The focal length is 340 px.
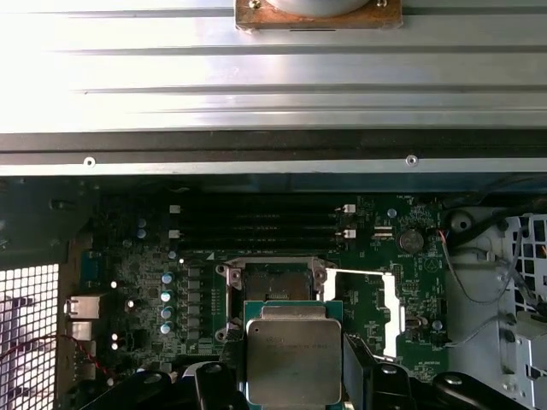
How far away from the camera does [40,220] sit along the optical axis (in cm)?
20.2

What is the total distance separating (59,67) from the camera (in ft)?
1.06

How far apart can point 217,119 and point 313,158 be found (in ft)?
0.65

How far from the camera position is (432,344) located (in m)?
0.28

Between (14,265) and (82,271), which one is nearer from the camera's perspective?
(14,265)

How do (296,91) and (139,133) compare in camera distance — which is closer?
(139,133)

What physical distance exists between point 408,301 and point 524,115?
20.5 cm

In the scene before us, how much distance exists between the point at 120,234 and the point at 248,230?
111 millimetres

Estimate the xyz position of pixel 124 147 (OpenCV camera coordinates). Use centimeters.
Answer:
(-6.4, -2.6, 14.4)

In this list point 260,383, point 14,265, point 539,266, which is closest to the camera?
point 260,383

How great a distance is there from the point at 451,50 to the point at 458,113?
61 millimetres

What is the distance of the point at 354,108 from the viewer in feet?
1.03

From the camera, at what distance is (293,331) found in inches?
5.72

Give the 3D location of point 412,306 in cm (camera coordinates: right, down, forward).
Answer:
(11.7, 8.2, 28.4)

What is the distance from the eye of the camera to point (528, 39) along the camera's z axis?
0.32m

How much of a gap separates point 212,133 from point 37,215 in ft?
0.43

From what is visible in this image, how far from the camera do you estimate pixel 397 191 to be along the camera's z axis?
0.947ft

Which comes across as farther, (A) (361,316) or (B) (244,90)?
(B) (244,90)

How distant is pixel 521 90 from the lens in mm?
313

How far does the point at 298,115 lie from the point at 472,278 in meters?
0.21

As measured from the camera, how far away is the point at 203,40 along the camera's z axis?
1.058ft

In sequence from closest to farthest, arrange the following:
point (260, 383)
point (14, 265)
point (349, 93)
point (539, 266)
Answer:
point (260, 383) < point (14, 265) < point (539, 266) < point (349, 93)

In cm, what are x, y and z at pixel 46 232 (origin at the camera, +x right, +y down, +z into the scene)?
(-14.3, 1.5, 21.1)
